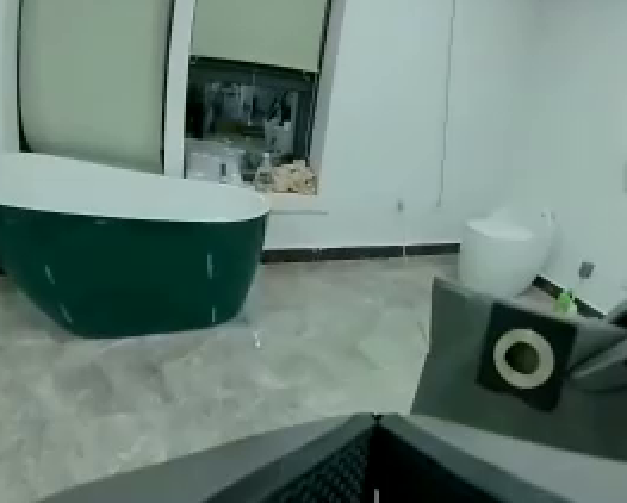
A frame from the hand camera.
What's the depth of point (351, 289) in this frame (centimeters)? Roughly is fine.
In this image, the depth of point (351, 289) is roughly 203 centimeters.
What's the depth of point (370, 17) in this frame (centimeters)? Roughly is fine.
In this image, the depth of point (370, 17) is roughly 178 centimeters.
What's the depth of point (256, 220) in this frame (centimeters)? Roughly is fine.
In this image, the depth of point (256, 220) is roughly 144 centimeters.
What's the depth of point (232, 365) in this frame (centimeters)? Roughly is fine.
In this image, the depth of point (232, 365) is roughly 138 centimeters.
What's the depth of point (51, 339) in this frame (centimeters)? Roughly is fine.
In this image, the depth of point (51, 339) is roughly 134 centimeters.
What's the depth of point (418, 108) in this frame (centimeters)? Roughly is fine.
In this image, the depth of point (418, 108) is roughly 210 centimeters.
